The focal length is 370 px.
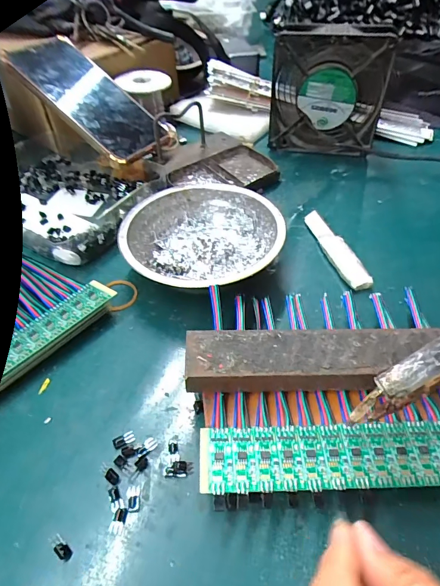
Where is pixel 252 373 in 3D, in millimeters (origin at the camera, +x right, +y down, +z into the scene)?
(18, 44, 203)

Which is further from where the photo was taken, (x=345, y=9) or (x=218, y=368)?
(x=345, y=9)

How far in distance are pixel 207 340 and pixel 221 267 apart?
96 millimetres

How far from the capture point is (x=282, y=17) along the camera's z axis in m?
0.83

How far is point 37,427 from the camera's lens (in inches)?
8.88

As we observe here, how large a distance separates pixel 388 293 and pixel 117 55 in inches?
16.92

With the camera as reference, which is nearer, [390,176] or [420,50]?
[390,176]

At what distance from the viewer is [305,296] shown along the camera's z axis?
11.58 inches

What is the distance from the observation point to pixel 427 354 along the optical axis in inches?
6.29

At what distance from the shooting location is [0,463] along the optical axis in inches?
8.33

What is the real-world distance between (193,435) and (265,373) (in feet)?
0.20

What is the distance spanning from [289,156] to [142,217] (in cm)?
22.2

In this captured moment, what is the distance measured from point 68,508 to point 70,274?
0.19 m

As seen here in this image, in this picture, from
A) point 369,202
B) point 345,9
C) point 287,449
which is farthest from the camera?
point 345,9

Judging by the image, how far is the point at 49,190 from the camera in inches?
16.07

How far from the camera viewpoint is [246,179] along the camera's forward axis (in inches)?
15.98

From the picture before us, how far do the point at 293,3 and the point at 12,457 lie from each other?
949mm

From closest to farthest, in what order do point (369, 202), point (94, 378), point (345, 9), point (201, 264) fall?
point (94, 378) → point (201, 264) → point (369, 202) → point (345, 9)

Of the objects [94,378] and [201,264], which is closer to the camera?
[94,378]

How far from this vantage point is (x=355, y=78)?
39.2 centimetres

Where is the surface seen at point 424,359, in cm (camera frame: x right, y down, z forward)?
(8.8, 2.9, 16.0)

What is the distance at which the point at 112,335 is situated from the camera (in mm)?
275

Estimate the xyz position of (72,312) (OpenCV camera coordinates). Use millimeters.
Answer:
(-106, 14, 268)
